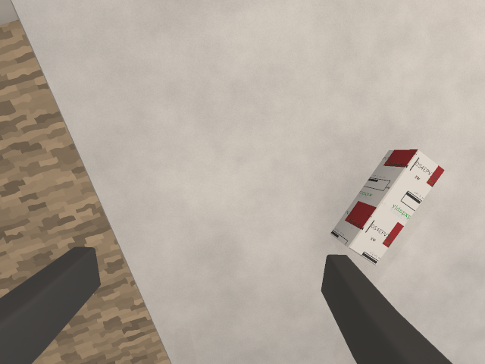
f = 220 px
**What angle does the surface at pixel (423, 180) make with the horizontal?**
0°

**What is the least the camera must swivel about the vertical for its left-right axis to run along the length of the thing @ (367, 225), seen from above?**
57°

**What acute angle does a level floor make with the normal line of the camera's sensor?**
81°

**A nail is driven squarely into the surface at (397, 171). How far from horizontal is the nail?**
1°

